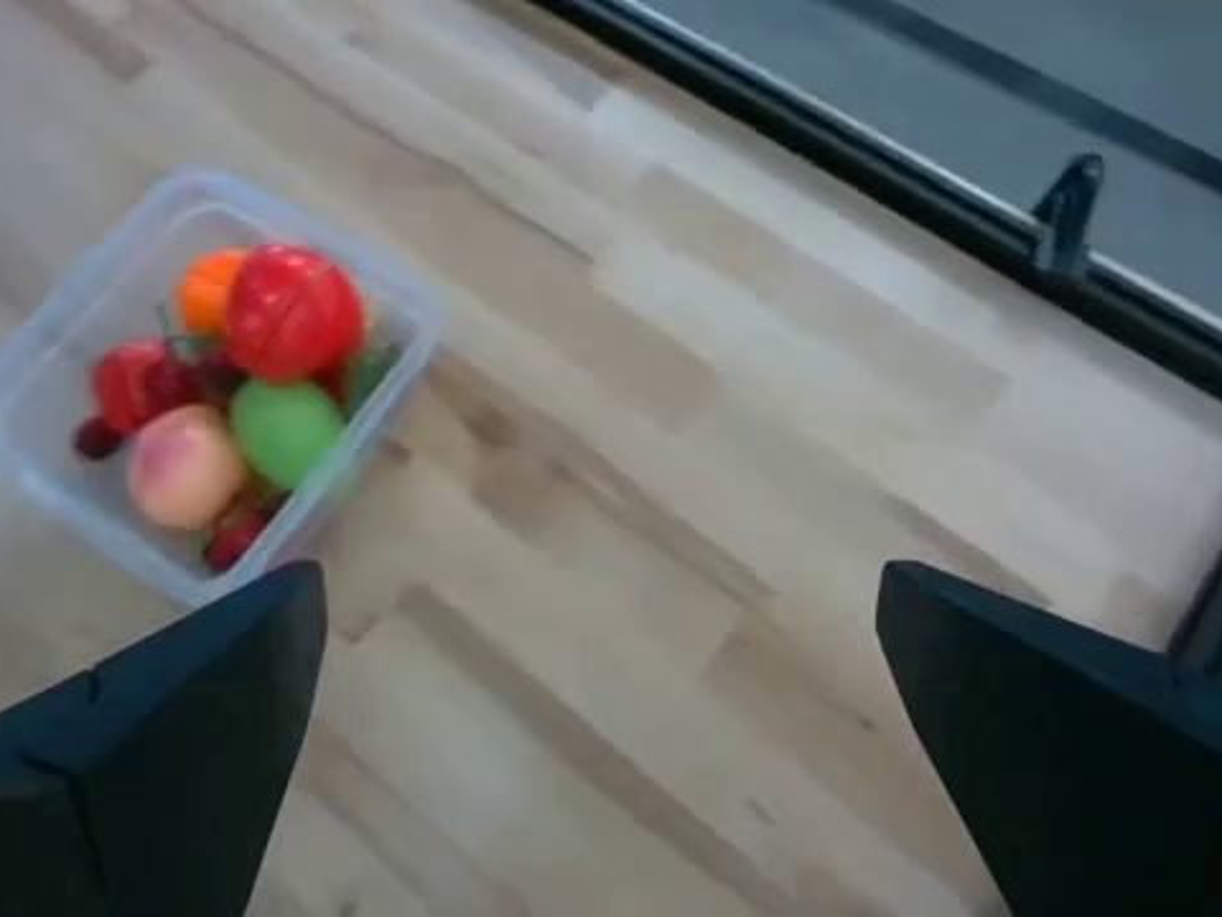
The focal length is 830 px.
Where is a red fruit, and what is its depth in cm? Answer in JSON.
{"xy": [294, 317], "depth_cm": 35.5}
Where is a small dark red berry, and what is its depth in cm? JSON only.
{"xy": [98, 441], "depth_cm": 40.8}
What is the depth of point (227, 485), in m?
0.378
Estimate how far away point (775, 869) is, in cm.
33.8
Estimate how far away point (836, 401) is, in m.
0.415
